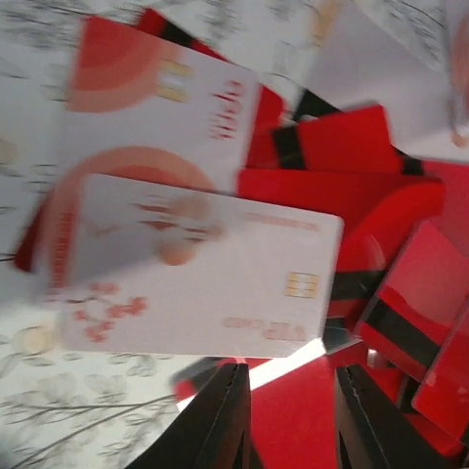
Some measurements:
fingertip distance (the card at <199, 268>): 57 mm
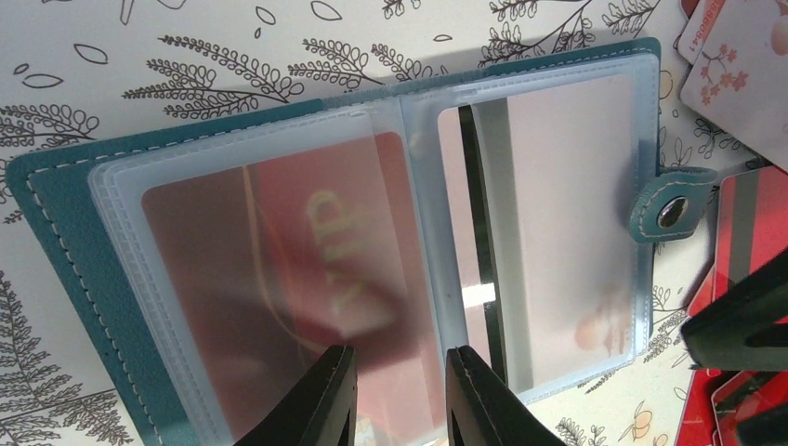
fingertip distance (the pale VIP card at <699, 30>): 135 mm
